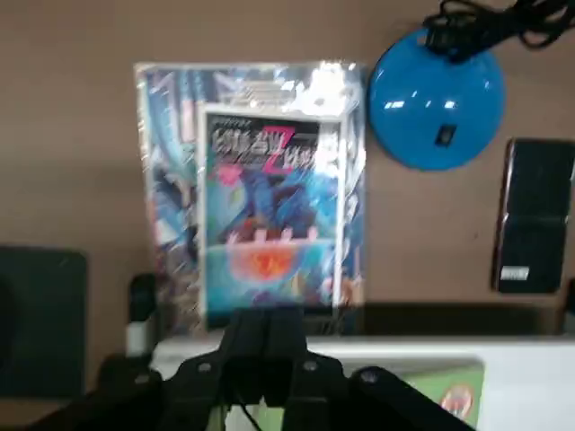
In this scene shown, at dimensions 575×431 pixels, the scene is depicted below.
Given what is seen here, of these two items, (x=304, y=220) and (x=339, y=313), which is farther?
(x=339, y=313)

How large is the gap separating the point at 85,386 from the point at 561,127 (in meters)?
0.584

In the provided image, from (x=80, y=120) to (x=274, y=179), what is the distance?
0.198 metres

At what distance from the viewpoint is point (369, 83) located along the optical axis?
344mm

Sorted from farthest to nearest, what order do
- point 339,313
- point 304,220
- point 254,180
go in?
point 339,313, point 304,220, point 254,180

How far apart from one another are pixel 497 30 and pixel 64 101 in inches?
15.01

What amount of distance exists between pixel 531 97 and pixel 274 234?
0.304 metres

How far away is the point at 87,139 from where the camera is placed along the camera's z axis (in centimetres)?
33.9

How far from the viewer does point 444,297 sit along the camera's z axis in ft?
1.271

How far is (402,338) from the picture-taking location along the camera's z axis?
266mm

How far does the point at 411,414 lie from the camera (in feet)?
0.268

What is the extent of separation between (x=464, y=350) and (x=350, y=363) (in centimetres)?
9.4

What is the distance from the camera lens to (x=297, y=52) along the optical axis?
337 millimetres

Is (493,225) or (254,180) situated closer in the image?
(254,180)

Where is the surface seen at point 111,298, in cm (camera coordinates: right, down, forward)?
(-18.8, 8.4, 36.5)

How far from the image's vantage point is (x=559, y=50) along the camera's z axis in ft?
1.163

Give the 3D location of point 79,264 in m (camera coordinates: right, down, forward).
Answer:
(-0.218, 0.047, 0.357)

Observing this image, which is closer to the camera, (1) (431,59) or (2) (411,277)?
(1) (431,59)

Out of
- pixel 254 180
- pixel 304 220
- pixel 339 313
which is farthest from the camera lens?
pixel 339 313

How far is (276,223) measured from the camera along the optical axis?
33.8cm

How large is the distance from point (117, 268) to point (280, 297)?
173mm

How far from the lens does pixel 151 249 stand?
14.08 inches

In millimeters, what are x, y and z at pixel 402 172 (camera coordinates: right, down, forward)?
(117, -49, 365)
